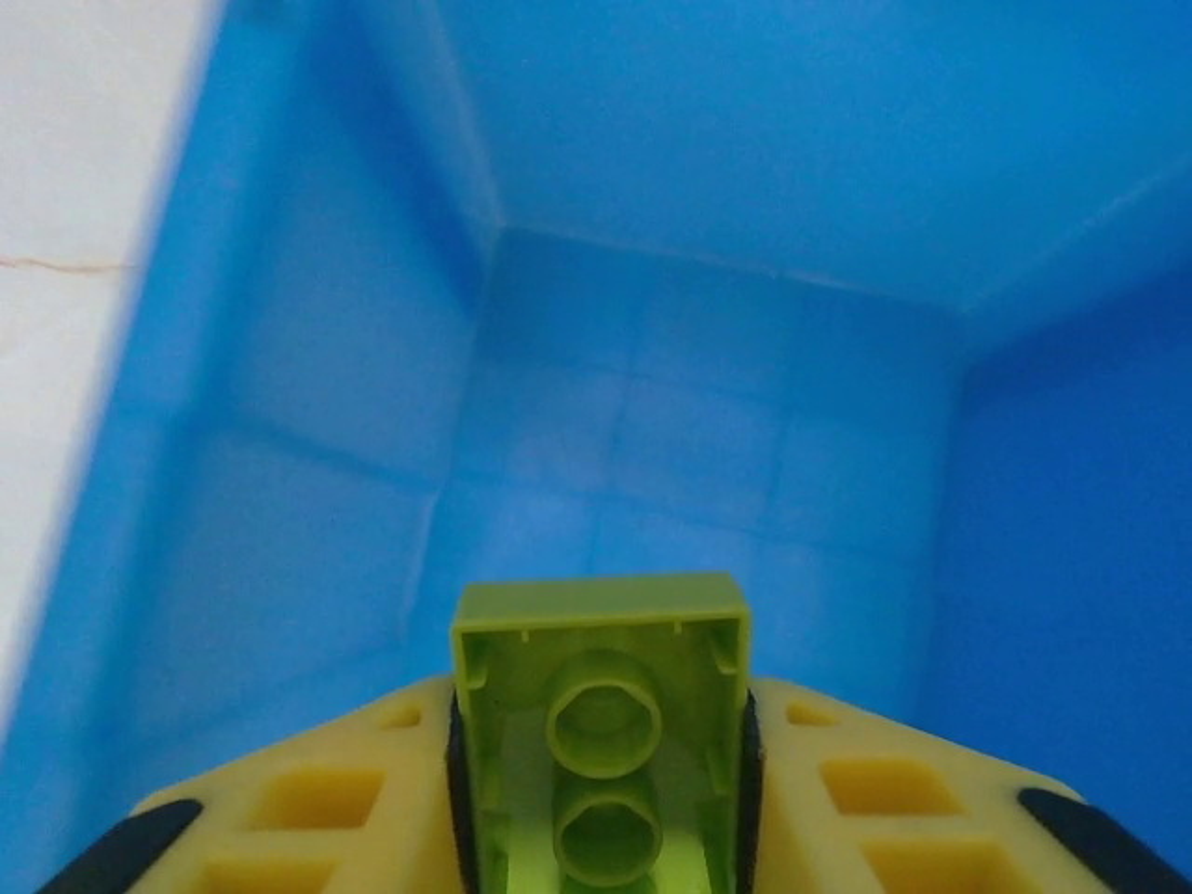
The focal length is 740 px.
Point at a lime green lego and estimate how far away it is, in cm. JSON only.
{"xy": [602, 690], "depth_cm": 8.1}
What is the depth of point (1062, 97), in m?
0.113
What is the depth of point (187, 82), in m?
0.205
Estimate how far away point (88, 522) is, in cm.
7.8
